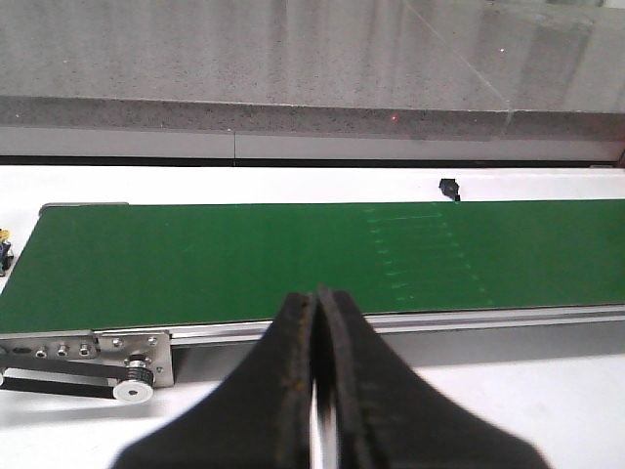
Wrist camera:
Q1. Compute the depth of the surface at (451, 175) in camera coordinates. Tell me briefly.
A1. That's 27.1 inches.

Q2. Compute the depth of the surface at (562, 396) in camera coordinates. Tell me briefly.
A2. That's 16.3 inches.

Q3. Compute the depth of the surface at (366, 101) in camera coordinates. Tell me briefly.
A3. That's 25.2 inches.

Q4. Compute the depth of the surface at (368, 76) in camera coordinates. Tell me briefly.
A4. That's 28.0 inches.

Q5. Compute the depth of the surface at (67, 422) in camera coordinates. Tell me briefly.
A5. That's 14.3 inches.

